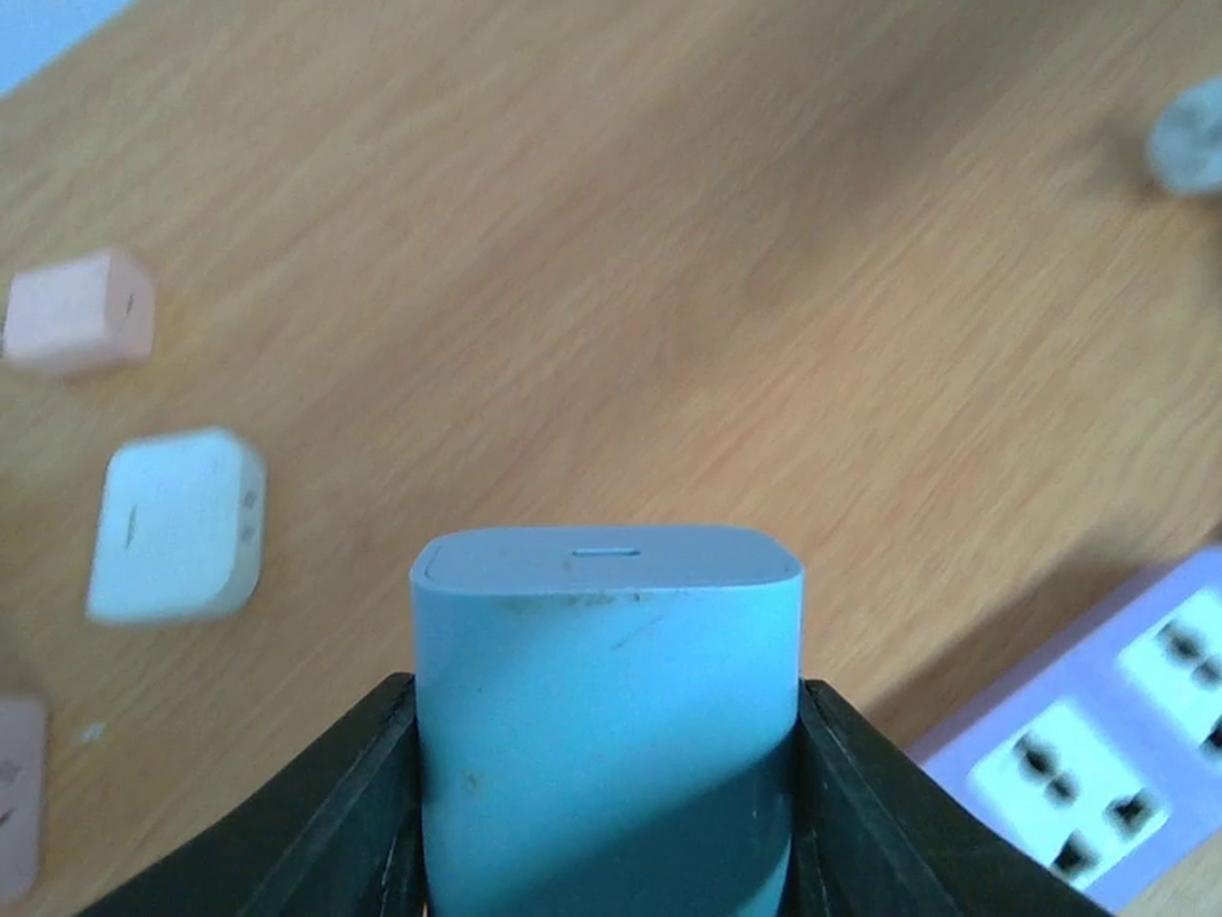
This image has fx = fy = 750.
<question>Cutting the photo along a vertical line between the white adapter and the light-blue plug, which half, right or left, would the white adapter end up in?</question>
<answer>left</answer>
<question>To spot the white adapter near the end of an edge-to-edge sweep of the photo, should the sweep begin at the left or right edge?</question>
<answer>right</answer>
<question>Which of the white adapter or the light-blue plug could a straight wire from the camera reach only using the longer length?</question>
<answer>the white adapter</answer>
